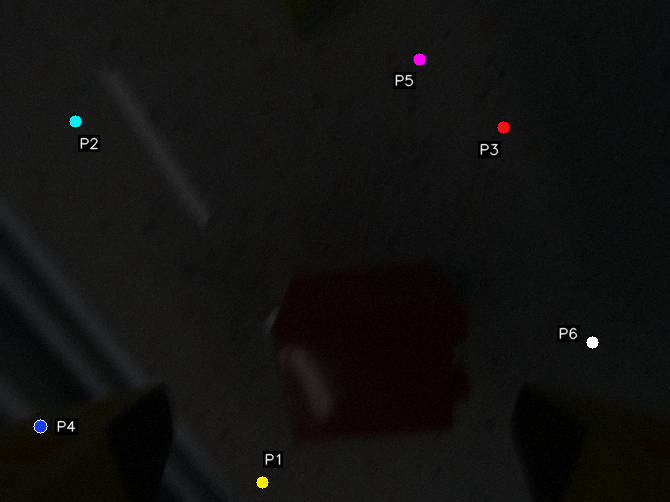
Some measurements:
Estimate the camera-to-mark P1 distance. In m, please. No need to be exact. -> 0.14
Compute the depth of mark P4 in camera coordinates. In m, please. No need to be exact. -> 0.07
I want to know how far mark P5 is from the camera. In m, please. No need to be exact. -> 0.10
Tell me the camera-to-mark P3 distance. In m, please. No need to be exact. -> 0.10
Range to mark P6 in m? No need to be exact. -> 0.12
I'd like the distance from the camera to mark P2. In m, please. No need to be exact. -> 0.11
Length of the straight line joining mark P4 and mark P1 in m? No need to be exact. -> 0.09
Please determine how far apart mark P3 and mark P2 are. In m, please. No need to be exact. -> 0.11
